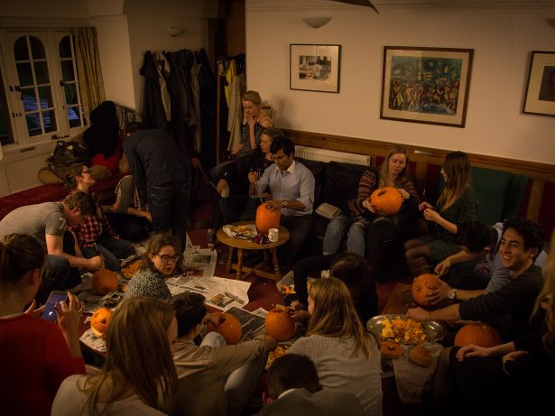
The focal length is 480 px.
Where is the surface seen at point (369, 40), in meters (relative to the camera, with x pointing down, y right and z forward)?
(-1.84, 1.01, 5.27)

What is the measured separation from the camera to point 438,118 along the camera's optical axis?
5066mm

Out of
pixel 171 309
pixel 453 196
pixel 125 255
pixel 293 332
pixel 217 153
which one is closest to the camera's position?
pixel 171 309

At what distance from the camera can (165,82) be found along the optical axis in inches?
253

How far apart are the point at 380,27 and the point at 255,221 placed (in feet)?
8.33

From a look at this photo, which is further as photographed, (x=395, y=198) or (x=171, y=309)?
(x=395, y=198)

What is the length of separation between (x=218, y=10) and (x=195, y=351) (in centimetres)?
602

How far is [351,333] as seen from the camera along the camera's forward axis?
2.19 metres

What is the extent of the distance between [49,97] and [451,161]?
500 cm

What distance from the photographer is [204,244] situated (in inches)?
204

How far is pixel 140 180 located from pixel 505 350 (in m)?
3.36

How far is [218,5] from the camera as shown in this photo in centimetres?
702

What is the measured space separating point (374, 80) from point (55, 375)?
443cm

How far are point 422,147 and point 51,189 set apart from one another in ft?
14.0

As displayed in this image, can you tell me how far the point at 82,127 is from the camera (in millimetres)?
6535

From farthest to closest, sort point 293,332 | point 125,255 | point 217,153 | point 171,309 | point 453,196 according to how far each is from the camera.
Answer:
point 217,153
point 125,255
point 453,196
point 293,332
point 171,309

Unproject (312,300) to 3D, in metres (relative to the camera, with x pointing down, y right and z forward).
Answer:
(0.45, 0.17, 2.31)

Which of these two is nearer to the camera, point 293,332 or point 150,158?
point 293,332

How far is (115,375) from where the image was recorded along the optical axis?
1.65 meters

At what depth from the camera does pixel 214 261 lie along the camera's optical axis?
4.73 m

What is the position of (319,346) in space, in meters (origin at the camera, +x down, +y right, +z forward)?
(0.63, 0.19, 2.16)

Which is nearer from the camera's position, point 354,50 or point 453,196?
point 453,196

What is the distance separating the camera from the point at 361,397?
83.9 inches
